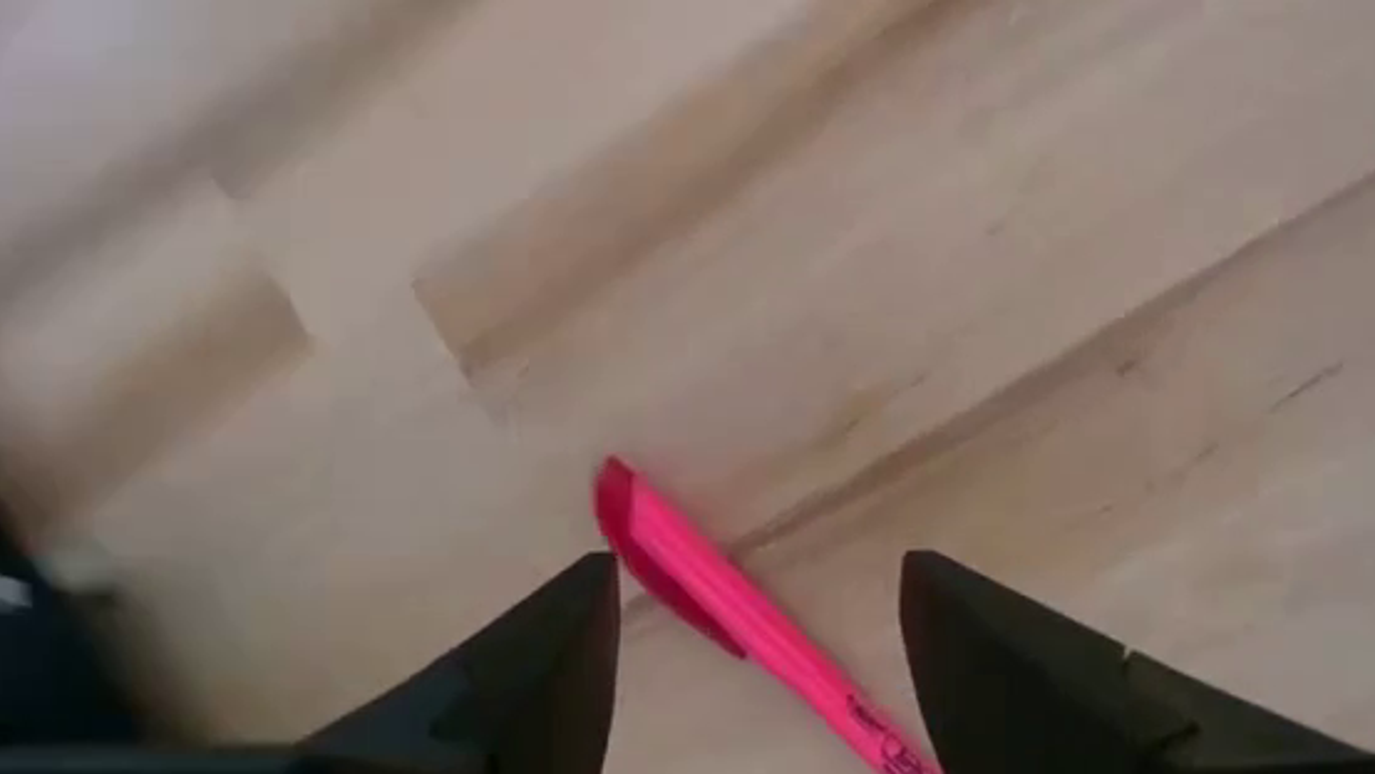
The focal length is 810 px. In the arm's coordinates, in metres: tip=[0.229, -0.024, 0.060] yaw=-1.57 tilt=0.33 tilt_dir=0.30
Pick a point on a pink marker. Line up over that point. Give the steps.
Pink marker: pixel (683, 571)
Going straight down, the gripper lands at: (772, 526)
Gap right in the picture: about -0.020 m
Gap up in the picture: about -0.010 m
Picture right, in the arm's axes = (cos(yaw), sin(yaw)) = (cos(-1.57), sin(-1.57)) = (0.001, -1.000)
Picture up, in the arm's axes = (-sin(yaw), cos(yaw)) = (1.000, 0.001)
Move = gap right * picture right + gap up * picture up = -0.020 * (0.001, -1.000) + (-0.010) * (1.000, 0.001) = (-0.010, 0.020) m
Target = tip + move = (0.229, -0.024) + (-0.010, 0.020) = (0.219, -0.004) m
Length of the move = sqrt((-0.010)^2 + 0.020^2) = 0.022 m
Lined up already (within 0.02 m)? 0.022 >= 0.02, so no
